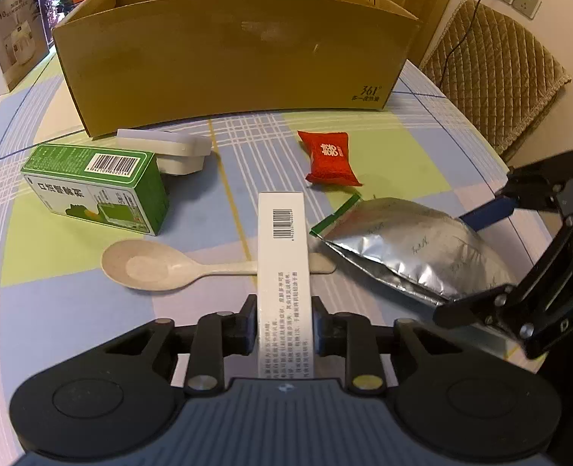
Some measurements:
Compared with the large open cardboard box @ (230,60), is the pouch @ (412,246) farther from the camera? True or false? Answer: false
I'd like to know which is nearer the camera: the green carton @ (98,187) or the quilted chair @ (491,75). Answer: The green carton, it seems.
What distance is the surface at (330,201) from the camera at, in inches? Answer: The camera is 9.0 in from the surface at (330,201).
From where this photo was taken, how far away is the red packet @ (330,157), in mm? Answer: About 222 mm from the camera.
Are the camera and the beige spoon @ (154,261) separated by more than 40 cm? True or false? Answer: false
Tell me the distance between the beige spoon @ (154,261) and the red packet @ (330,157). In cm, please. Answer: Best guess: 15.5 cm.
